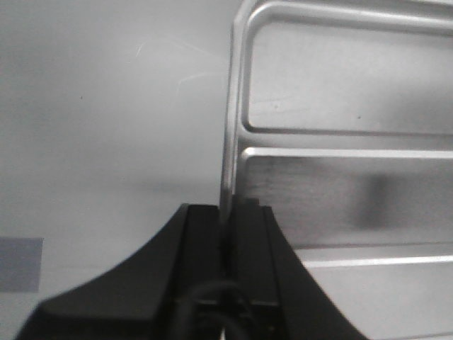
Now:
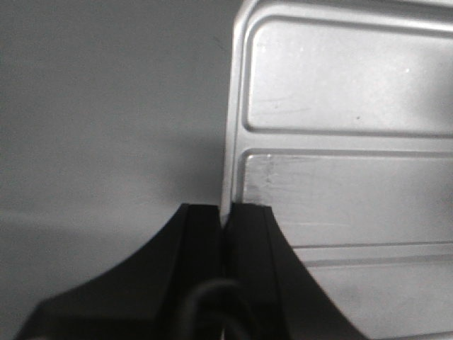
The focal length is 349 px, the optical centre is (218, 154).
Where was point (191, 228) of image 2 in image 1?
on the gripper
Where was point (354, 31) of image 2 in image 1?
[345, 32]
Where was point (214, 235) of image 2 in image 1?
on the gripper
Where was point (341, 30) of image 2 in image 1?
[332, 31]
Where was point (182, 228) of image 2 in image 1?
on the gripper
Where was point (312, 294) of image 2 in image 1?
on the gripper
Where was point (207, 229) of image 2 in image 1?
on the gripper
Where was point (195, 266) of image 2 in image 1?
on the gripper
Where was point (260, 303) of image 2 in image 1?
on the gripper
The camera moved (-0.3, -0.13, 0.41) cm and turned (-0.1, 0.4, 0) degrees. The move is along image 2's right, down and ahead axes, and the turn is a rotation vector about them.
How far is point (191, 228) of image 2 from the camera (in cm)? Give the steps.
In image 1: it moves with the camera, so can't triangulate
Estimated depth: about 10.1 cm
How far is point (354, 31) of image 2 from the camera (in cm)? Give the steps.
In image 1: (345, 32)
Lens distortion: small
Corrected for the turn = (345, 32) rotated by (0.1, -0.4, 0) degrees = (342, 32)
Disparity in x = 342 - 354 = -12 px
Pixels from centre = 342 - 218 = 124 px
Depth = (focal length * move right - pixels from centre * move ahead) / disparity = (349 * (-0.3) - 124 * 0.41) / (-12) = (-104.7 - 50.84) / (-12) = -155.54 / (-12) = 13.0 cm
